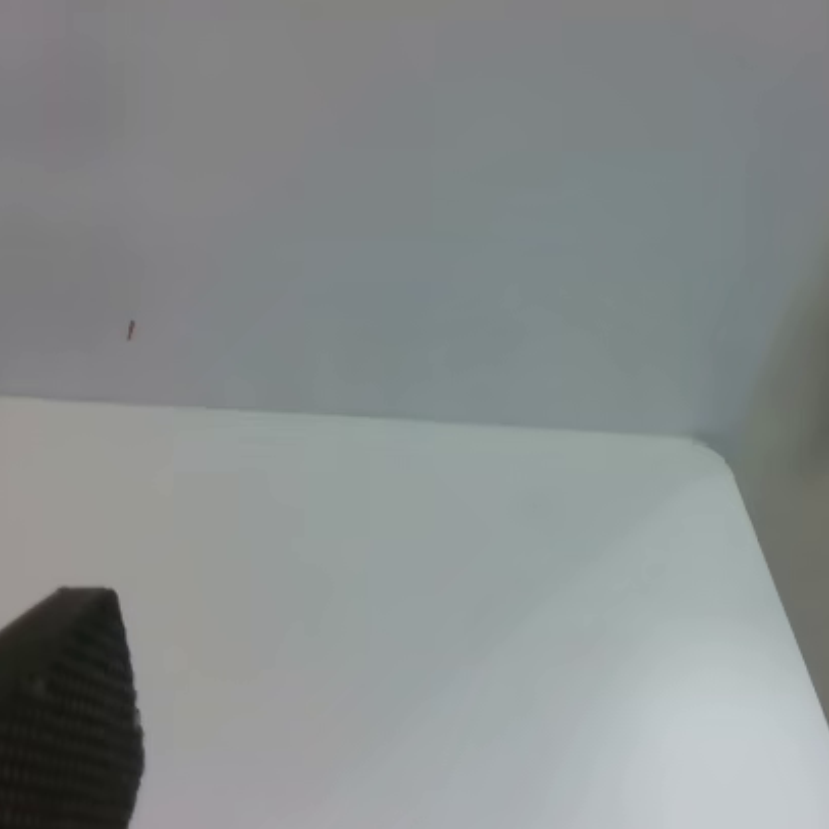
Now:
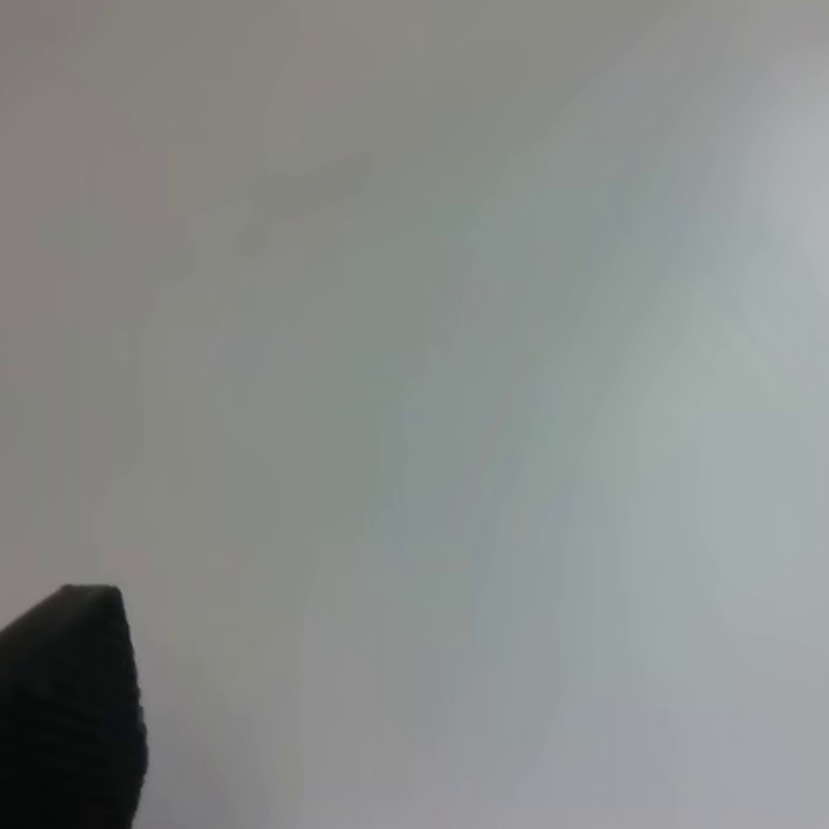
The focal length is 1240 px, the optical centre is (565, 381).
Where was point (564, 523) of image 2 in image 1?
out of view
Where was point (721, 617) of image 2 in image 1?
out of view
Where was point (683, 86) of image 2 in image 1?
[546, 704]
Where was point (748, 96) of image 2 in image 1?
[614, 712]
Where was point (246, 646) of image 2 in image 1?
out of view
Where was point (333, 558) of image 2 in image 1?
out of view
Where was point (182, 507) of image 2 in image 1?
out of view
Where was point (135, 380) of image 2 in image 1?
out of view
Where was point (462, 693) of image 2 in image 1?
out of view
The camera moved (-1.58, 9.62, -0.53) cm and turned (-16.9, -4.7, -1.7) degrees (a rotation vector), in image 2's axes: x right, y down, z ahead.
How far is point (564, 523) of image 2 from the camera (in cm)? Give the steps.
In image 1: out of view, so can't triangulate
Estimated depth ≈ 36.0 cm
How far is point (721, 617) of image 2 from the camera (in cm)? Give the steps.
In image 1: out of view, so can't triangulate
Estimated depth ≈ 34.9 cm
